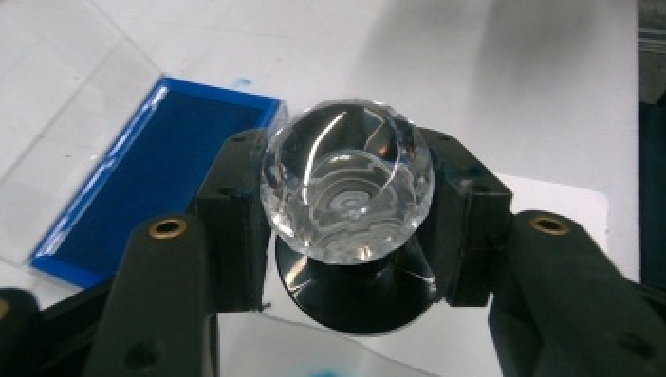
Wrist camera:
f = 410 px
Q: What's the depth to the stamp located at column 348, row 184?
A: Around 76 mm.
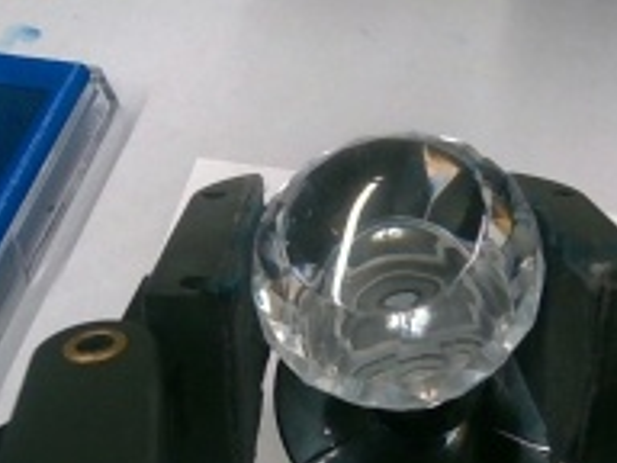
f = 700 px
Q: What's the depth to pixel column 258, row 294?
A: Around 84 mm.
